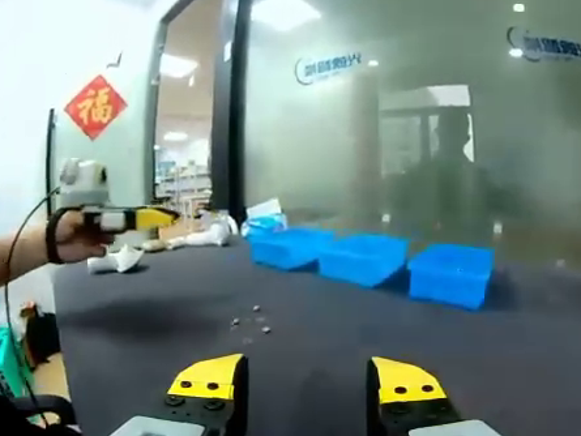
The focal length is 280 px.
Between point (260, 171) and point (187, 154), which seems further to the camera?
point (187, 154)

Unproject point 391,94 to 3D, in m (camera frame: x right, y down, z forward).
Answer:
(0.254, -0.322, 0.632)

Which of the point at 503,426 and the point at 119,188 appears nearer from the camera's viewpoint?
the point at 503,426

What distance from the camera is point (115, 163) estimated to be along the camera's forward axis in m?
1.526

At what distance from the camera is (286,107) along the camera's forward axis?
2.853 feet

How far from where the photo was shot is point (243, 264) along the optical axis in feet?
1.881

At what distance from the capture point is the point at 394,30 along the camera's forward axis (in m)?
0.584

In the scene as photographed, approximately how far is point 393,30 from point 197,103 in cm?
114.1

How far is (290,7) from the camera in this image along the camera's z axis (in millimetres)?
802

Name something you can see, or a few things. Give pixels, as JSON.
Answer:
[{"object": "frosted glass wall", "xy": [466, 103]}]

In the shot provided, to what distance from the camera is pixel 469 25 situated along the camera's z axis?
1.469 feet

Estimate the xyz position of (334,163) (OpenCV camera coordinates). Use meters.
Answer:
(0.126, -0.155, 0.774)

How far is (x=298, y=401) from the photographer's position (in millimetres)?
183

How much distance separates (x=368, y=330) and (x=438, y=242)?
0.417m

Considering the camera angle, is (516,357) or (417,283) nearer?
(516,357)

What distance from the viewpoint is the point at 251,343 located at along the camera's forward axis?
272 millimetres

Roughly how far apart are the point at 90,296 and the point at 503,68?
37.50 inches

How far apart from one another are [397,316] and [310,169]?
1.943 ft
